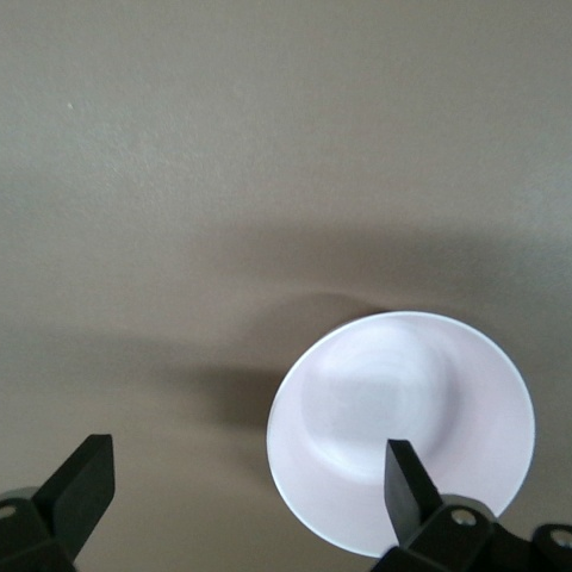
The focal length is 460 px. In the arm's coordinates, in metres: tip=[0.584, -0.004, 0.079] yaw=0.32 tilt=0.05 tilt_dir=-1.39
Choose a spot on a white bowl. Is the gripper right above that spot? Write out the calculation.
White bowl: pixel (420, 378)
Where the gripper would land: (261, 384)
Offset right in the image: about 0.084 m
Offset up in the image: about 0.003 m
Image right, in the arm's axes = (cos(yaw), sin(yaw)) = (cos(0.32), sin(0.32)) = (0.949, 0.315)
Image up, in the arm's axes = (-sin(yaw), cos(yaw)) = (-0.315, 0.949)
Move = offset right * image right + offset up * image up = 0.084 * (0.949, 0.315) + 0.003 * (-0.315, 0.949) = (0.079, 0.029) m
New position = tip + move = (0.584, -0.004) + (0.079, 0.029) = (0.663, 0.025) m
Distance to move = sqrt(0.079^2 + 0.029^2) = 0.084 m
Lined up (within 0.02 m)? 0.084 >= 0.02, so no
